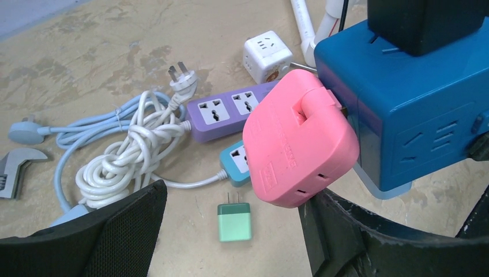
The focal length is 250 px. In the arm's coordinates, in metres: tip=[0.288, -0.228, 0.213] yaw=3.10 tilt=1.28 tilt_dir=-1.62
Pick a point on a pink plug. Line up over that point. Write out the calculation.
Pink plug: at (299, 137)
Spot straight below the gripper: (236, 219)
Gap right in the image ≈ 0.029 m
Gap up in the image ≈ 0.008 m
Image right, in the arm's axes = (cos(yaw), sin(yaw)) = (cos(3.10), sin(3.10)) = (-0.999, 0.042)
Image up, in the arm's axes = (-sin(yaw), cos(yaw)) = (-0.042, -0.999)
Move = gap right × image right + gap up × image up = 0.029 × (-0.999, 0.042) + 0.008 × (-0.042, -0.999) = (-0.029, -0.007) m
Goal = tip + move = (0.288, -0.228) + (-0.029, -0.007) = (0.259, -0.235) m
Distance to move = √((-0.029)² + (-0.007)²) = 0.030 m
Lined up before moving (within 0.02 m)? 0.030 ≥ 0.02, so no
